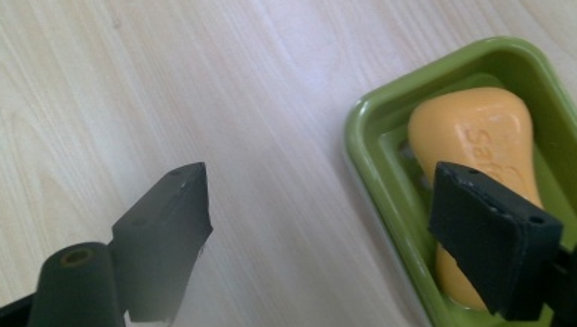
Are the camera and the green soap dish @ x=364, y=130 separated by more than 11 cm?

Yes

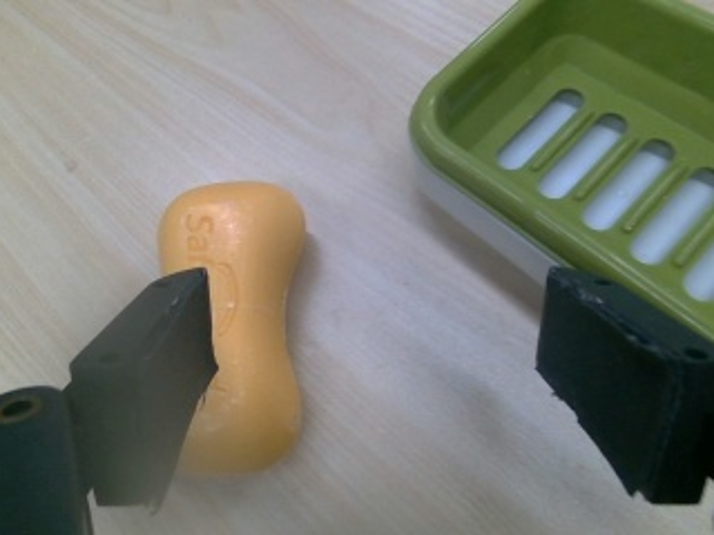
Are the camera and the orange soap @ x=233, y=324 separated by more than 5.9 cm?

Yes

